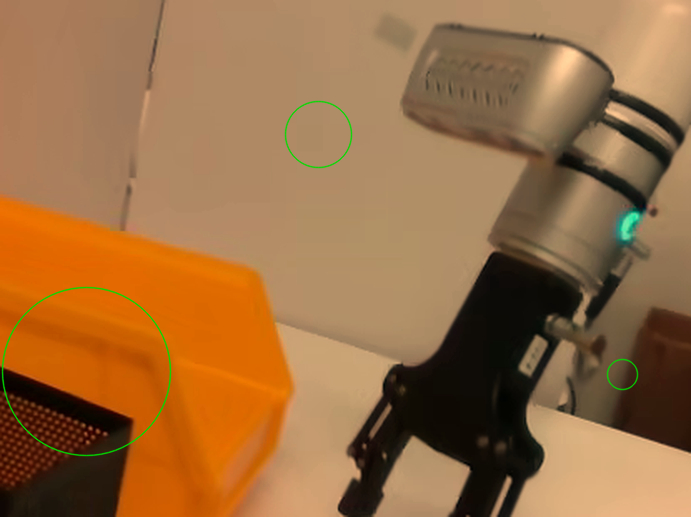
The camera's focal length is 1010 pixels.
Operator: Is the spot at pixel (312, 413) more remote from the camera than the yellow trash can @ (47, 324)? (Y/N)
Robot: Y
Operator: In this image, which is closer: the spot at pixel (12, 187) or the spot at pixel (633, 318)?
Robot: Of the spot at pixel (12, 187) and the spot at pixel (633, 318), the camera is closer to the spot at pixel (12, 187).
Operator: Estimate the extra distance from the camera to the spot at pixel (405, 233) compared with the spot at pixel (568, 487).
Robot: The front-to-back separation from the spot at pixel (568, 487) back to the spot at pixel (405, 233) is 17.9 cm.
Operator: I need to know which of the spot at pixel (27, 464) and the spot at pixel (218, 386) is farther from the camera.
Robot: Ranking the spot at pixel (27, 464) and the spot at pixel (218, 386) by depth, the farther comes out as the spot at pixel (218, 386).
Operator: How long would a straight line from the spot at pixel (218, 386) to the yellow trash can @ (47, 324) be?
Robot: The actual distance between the spot at pixel (218, 386) and the yellow trash can @ (47, 324) is close to 14.1 cm.
